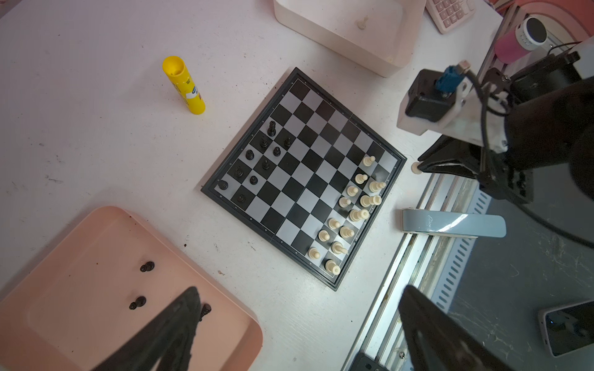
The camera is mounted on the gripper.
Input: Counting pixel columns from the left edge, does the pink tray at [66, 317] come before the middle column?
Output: yes
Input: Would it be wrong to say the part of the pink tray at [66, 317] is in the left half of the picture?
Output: no
